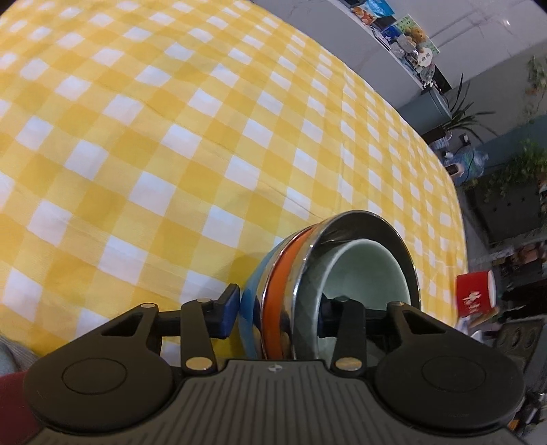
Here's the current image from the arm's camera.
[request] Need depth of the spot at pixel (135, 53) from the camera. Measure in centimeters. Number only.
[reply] 18.3
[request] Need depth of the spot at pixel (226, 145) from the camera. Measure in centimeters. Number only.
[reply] 21.5
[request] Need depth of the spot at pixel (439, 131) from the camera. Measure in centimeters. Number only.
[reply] 162.6
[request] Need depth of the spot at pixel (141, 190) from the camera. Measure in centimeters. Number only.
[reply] 16.4
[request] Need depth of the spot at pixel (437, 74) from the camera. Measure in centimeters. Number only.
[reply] 138.5
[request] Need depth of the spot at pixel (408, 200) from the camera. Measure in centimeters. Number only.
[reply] 38.3
